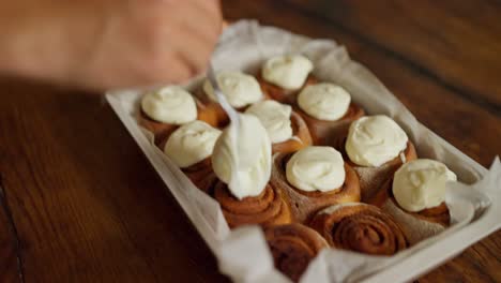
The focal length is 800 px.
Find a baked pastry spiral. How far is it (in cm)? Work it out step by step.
Pixel: (360, 228)
Opposite edges: (313, 218), (406, 240)
Apparent size = √((406 − 313)² + (240 − 218)²) = 96 px
Physical size ≈ 7.2 cm
Distance from the camera = focal length × physical size / apparent size = 800 × 7.2 / 96 = 60.0 cm
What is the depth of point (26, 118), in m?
0.73
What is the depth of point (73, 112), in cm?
74.4
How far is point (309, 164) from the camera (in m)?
0.63
